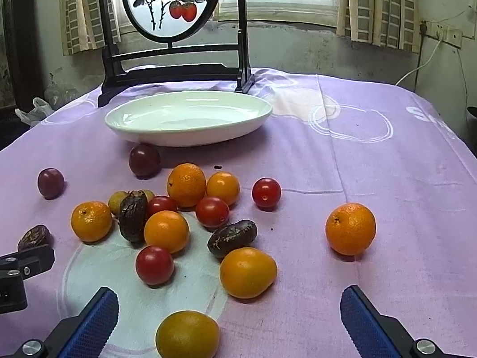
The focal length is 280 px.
Query: If this photo were printed mirror-reversed across a two-page spread, which page would the large orange-yellow fruit at (352, 222) be on, left or right?
Result: Left.
Query: Would the large orange-yellow fruit at (352, 222) be on the right or left hand side of a person facing the camera head-on?
Result: Left.
